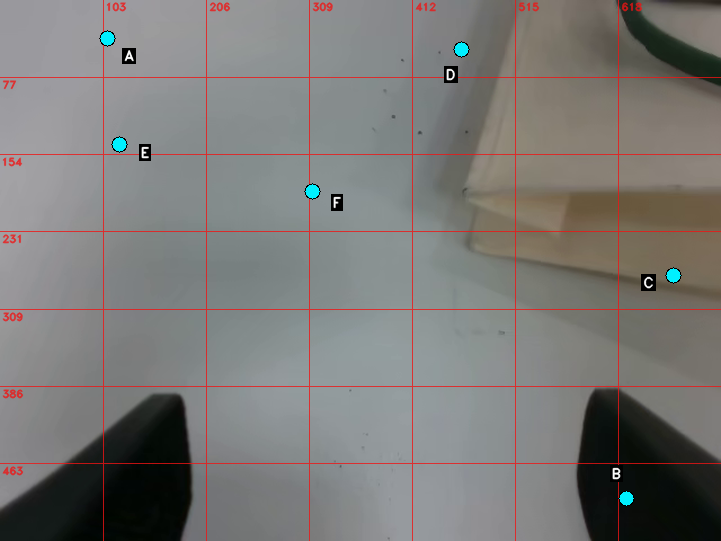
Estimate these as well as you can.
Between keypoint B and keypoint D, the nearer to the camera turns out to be keypoint B.
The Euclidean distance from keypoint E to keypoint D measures 0.26 m.
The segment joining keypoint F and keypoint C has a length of 0.23 m.
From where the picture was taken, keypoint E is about 0.47 m away.
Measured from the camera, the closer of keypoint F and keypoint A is keypoint F.
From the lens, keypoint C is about 0.42 m away.
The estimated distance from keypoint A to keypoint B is 0.53 m.
